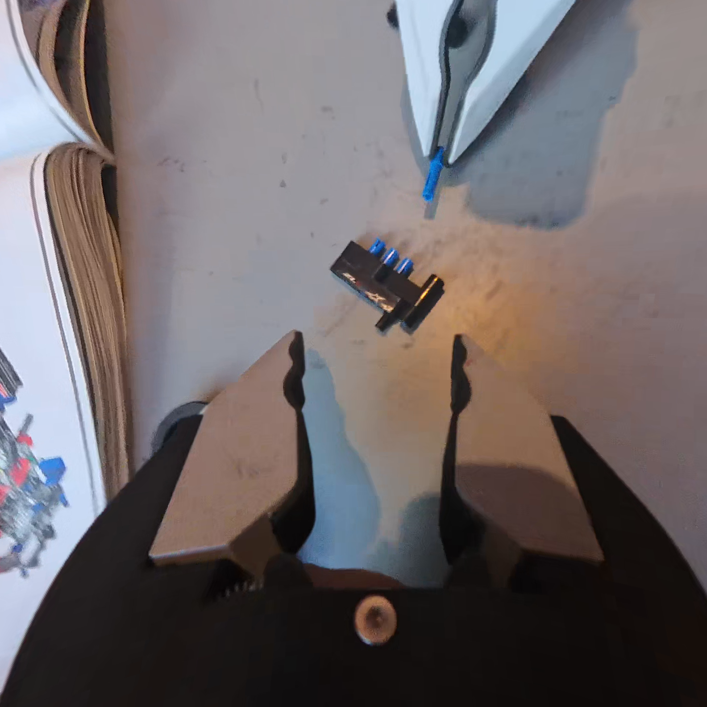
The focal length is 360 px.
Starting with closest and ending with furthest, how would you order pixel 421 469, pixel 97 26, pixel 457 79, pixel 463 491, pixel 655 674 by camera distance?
pixel 655 674 → pixel 463 491 → pixel 421 469 → pixel 457 79 → pixel 97 26

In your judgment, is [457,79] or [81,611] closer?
[81,611]

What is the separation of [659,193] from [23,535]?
322 mm

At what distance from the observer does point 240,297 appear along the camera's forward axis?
0.183 metres

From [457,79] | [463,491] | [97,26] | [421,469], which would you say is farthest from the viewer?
[97,26]

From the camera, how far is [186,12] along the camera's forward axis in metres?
0.219

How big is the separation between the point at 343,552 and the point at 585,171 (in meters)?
0.192

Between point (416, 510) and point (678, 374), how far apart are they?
0.114 m

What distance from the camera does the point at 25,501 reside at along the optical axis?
18.1 cm

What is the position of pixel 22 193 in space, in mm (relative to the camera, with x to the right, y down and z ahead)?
(-148, -71, 177)

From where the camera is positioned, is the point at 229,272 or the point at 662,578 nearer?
the point at 662,578

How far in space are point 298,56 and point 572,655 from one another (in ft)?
0.822

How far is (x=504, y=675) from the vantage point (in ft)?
0.137

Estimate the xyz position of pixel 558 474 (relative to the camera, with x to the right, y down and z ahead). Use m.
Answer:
(0.043, 0.026, 0.072)

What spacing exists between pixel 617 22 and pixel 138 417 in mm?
285

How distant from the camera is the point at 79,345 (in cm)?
17.6

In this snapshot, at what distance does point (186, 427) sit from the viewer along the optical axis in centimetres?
9.0

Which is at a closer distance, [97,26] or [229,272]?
[229,272]

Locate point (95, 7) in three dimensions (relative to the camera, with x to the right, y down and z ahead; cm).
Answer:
(-15.4, -20.6, 23.9)

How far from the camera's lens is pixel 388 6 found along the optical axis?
0.185 m

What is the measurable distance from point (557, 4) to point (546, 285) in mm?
88

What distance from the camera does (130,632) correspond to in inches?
2.07

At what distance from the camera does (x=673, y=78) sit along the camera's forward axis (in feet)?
0.472
